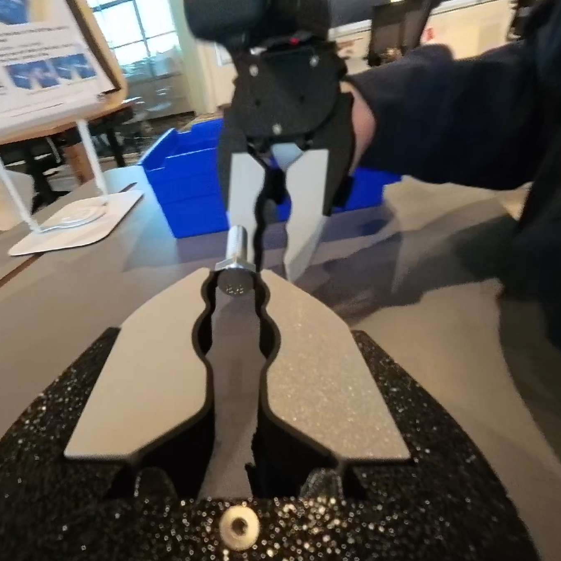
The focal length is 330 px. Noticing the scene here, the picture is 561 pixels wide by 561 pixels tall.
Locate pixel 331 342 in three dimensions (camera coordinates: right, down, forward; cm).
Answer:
(1.3, 1.8, 9.3)

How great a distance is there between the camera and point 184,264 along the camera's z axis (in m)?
0.373

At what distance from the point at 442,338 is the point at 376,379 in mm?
184

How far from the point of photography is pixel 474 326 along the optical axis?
0.252 meters

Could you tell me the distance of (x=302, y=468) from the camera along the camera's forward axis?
69 mm

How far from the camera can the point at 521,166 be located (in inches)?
13.42

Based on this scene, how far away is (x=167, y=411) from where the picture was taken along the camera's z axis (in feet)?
0.220

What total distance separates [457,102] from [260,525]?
13.59 inches

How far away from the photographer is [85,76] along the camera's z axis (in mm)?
495

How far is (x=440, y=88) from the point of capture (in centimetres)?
30.0

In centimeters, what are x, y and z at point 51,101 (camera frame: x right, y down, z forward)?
(-33.8, -25.8, 45.7)

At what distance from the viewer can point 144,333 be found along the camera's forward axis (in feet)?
0.286

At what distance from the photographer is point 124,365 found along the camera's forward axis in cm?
7.7

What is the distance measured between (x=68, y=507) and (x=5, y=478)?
14 mm

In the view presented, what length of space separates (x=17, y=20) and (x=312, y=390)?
64.1 cm

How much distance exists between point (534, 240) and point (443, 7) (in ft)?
21.769

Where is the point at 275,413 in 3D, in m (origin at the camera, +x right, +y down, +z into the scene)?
(-0.002, 0.029, 0.070)
